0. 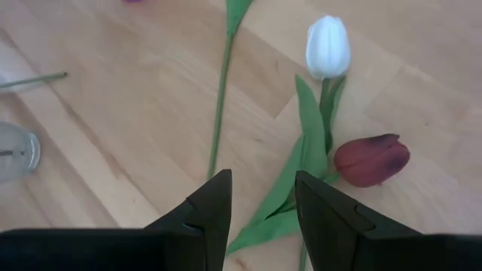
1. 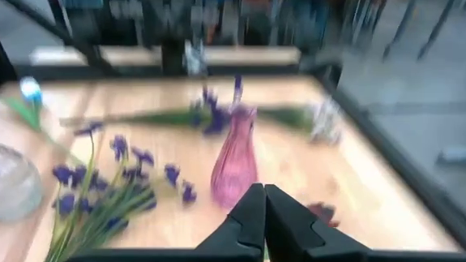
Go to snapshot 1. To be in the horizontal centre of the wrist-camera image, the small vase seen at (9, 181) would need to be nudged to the right.
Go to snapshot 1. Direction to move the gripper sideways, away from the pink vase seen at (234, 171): right.
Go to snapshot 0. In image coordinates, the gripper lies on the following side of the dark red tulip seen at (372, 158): left.
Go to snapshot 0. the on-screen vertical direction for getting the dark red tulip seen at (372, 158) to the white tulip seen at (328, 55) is up
